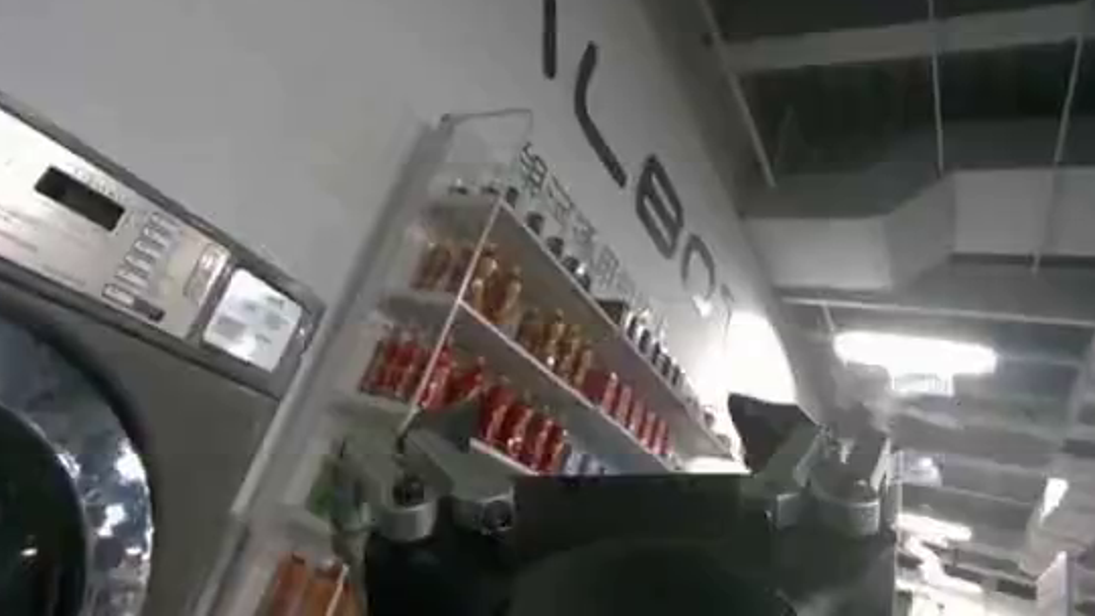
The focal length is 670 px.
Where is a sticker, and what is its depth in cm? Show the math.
Pixel: (256, 317)
Endpoints: (237, 356), (271, 288)
Size in pixels = sqrt((271 - 237)**2 + (356 - 288)**2) = 76 px
Actual size ~ 8.0 cm
Distance = focal length * actual size / size in pixels = 670 * 8.0 / 76 = 70.5 cm
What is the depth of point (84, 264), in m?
0.575
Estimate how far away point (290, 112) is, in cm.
181.4
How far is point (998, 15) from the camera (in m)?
3.551
